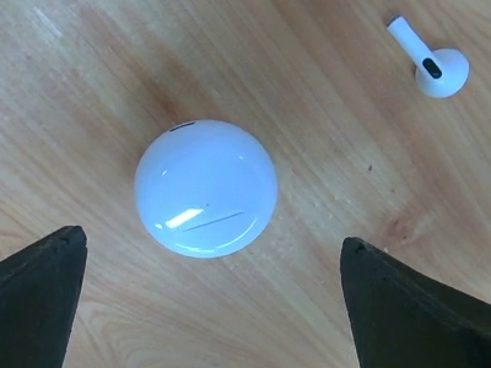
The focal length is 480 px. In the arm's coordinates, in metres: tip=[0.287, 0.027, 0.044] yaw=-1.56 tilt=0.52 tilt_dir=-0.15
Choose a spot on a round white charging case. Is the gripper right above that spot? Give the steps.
Round white charging case: at (205, 176)
Where the gripper would land: (206, 228)
Error right in the image ≈ -0.001 m
Error up in the image ≈ 0.018 m
Image right, in the arm's axes = (cos(yaw), sin(yaw)) = (cos(-1.56), sin(-1.56)) = (0.011, -1.000)
Image up, in the arm's axes = (-sin(yaw), cos(yaw)) = (1.000, 0.011)
Move = error right · image right + error up · image up = -0.001 · (0.011, -1.000) + 0.018 · (1.000, 0.011) = (0.018, 0.001) m
Goal = tip + move = (0.287, 0.027) + (0.018, 0.001) = (0.305, 0.028) m
Distance to move = √(0.018² + 0.001²) = 0.018 m
Lined up (within 0.02 m)? 0.018 < 0.02, so yes
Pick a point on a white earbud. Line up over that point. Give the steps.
White earbud: at (442, 70)
Where the gripper would land: (206, 228)
Error right in the image ≈ 0.076 m
Error up in the image ≈ 0.052 m
Image right, in the arm's axes = (cos(yaw), sin(yaw)) = (cos(-1.56), sin(-1.56)) = (0.011, -1.000)
Image up, in the arm's axes = (-sin(yaw), cos(yaw)) = (1.000, 0.011)
Move = error right · image right + error up · image up = 0.076 · (0.011, -1.000) + 0.052 · (1.000, 0.011) = (0.053, -0.075) m
Goal = tip + move = (0.287, 0.027) + (0.053, -0.075) = (0.340, -0.048) m
Distance to move = √(0.053² + (-0.075)²) = 0.092 m
Lined up already (within 0.02 m)? 0.092 ≥ 0.02, so no
